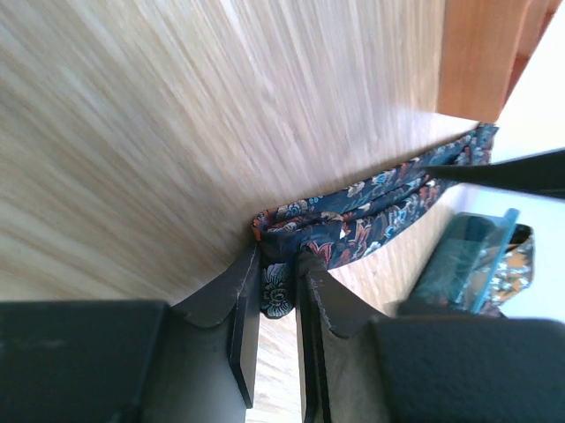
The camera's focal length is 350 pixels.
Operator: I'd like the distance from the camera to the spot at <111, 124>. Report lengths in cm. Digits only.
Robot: 8.6
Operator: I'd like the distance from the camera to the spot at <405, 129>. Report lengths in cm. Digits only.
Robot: 25.4
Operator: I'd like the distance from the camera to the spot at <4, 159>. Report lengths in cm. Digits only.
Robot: 7.1
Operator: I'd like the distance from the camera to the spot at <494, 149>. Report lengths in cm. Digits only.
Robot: 74.3
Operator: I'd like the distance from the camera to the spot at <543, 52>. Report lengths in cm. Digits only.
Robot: 53.6
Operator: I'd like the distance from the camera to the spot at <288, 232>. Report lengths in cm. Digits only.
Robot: 13.5
